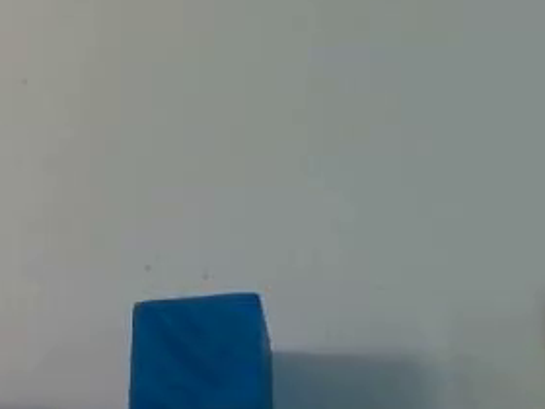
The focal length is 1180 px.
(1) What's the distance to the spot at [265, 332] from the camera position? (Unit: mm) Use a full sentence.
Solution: The camera sees the spot at [265, 332] at a depth of 458 mm.
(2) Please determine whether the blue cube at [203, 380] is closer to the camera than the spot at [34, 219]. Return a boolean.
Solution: True
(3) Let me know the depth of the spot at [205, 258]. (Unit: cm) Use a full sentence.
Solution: The spot at [205, 258] appears at a camera distance of 52 cm.
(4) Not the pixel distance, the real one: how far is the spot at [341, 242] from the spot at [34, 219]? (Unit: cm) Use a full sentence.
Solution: Going straight from the spot at [341, 242] to the spot at [34, 219] covers 14 cm.
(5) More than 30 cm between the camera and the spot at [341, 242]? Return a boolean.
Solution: True
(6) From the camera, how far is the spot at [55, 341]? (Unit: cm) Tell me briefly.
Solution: The spot at [55, 341] is at a depth of 51 cm.
